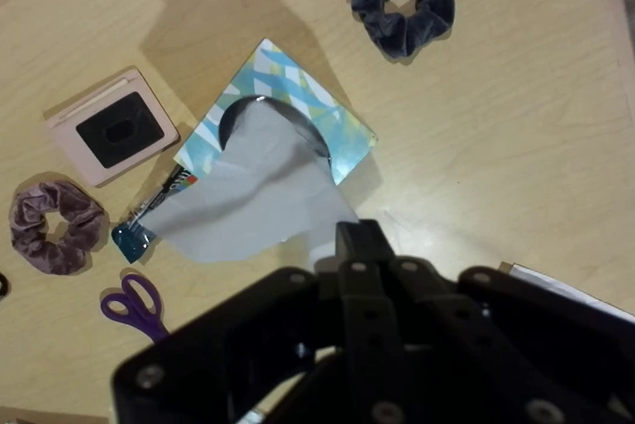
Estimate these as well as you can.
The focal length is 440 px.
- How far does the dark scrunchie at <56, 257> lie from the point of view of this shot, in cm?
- about 48.7 cm
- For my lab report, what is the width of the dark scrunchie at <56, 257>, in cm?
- about 9.2 cm
